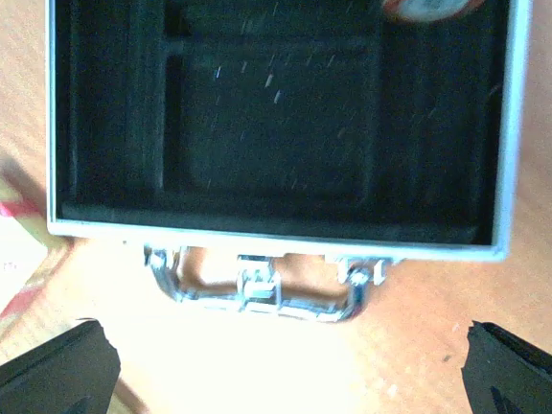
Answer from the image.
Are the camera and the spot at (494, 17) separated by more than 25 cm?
no
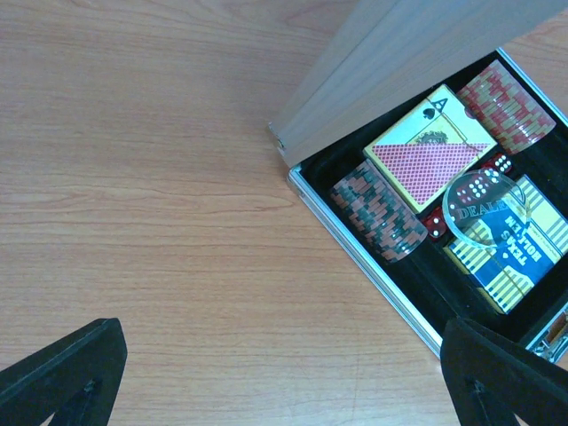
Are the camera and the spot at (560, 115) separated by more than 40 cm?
no
